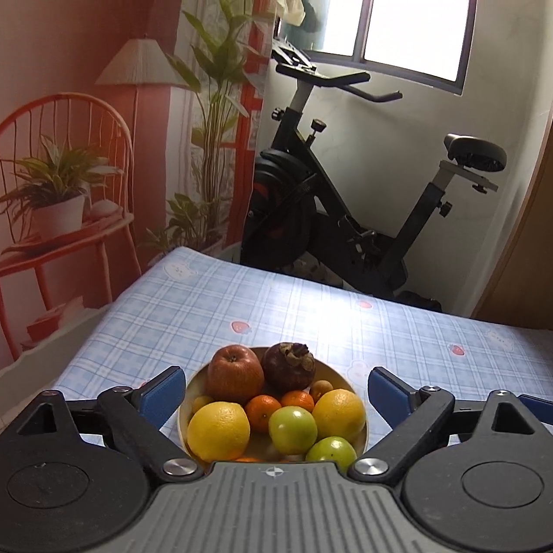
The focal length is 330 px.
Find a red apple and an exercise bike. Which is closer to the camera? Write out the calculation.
Red apple: pixel (234, 371), depth ≈ 30.9 cm
Exercise bike: pixel (285, 224), depth ≈ 126.9 cm
Comparison: 30.9 < 126.9
Closer to the camera: red apple
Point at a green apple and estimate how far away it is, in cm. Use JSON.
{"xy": [293, 428], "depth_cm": 26.8}
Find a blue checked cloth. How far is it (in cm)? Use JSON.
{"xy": [196, 304], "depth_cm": 47.5}
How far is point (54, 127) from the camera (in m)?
0.503
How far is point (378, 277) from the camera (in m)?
1.134
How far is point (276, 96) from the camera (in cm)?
128.5
